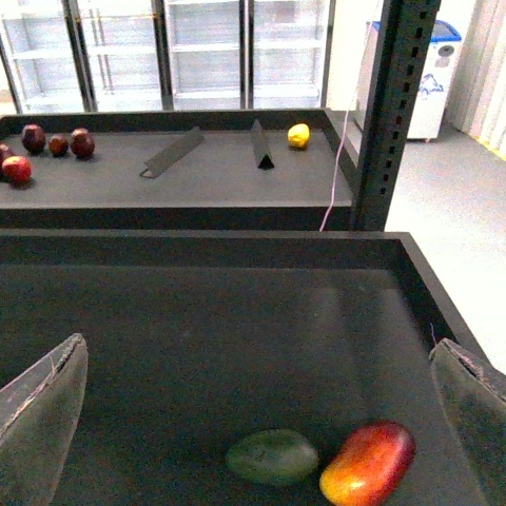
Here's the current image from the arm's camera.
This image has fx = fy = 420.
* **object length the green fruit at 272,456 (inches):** 3.9
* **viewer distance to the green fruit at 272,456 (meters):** 0.441
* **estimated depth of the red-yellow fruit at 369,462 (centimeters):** 42.8
